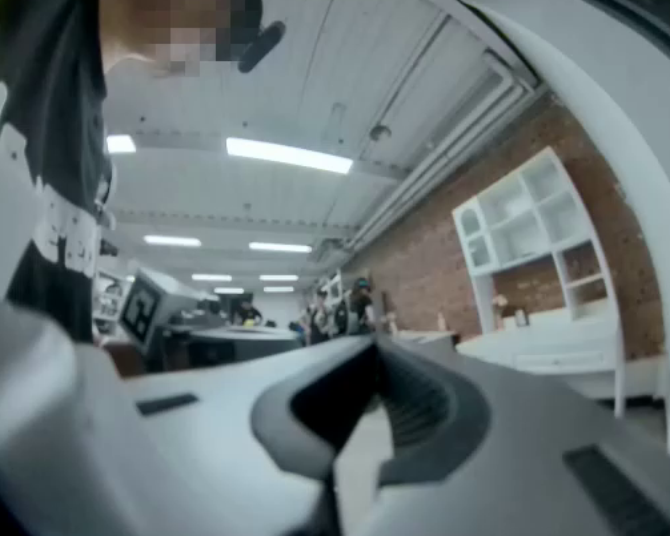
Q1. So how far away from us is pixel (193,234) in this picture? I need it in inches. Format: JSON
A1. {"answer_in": 148.7}

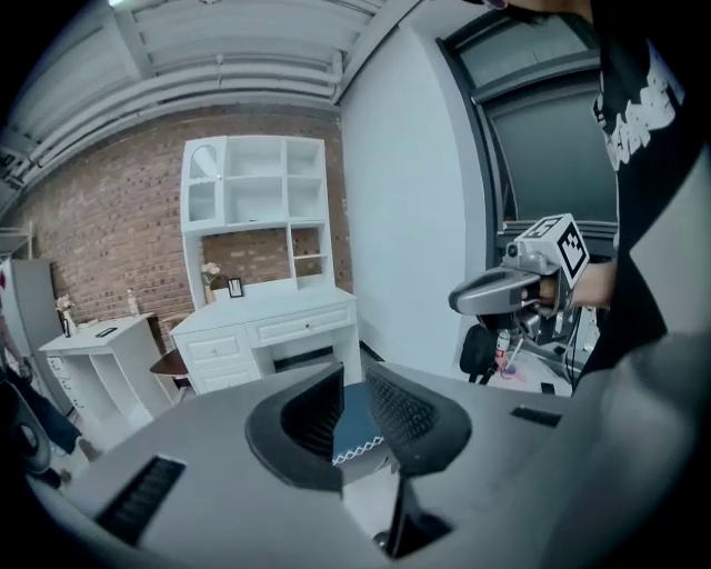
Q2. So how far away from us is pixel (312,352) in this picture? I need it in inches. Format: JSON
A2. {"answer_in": 61.0}

